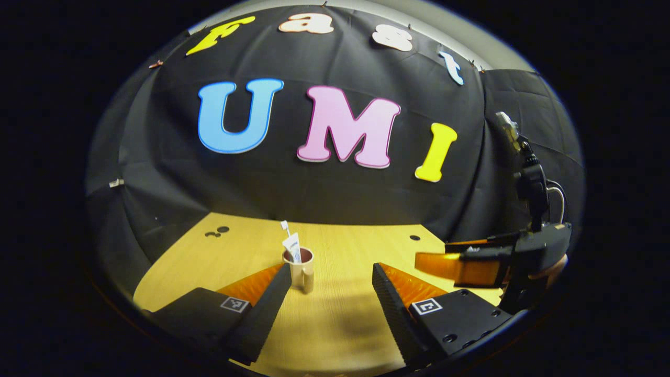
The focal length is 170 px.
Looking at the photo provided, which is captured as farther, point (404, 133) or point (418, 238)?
point (418, 238)

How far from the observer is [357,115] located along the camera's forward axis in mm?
540

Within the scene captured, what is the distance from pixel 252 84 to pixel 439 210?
3.513 ft

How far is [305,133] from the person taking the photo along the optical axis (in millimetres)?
535

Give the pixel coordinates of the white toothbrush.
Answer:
(285, 229)

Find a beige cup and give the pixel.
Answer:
(302, 270)

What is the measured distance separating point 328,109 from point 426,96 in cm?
44.4

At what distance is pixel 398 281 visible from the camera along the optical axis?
0.11m

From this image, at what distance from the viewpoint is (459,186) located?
729mm

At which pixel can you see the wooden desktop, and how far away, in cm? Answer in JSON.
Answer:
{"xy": [345, 251], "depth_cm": 55.4}

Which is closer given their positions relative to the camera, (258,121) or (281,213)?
(258,121)

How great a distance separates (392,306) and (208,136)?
2.266 ft

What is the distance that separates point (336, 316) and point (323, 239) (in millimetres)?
358

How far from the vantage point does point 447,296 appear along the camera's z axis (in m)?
0.07

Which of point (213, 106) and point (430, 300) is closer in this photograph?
point (430, 300)

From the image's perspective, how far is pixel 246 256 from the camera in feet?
1.43

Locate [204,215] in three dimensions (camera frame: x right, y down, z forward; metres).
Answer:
(-0.599, 0.115, 0.595)

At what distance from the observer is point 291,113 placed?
496 millimetres

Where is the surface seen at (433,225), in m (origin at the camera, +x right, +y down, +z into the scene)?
(0.547, 0.206, 0.806)

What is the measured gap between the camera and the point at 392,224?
0.77 metres
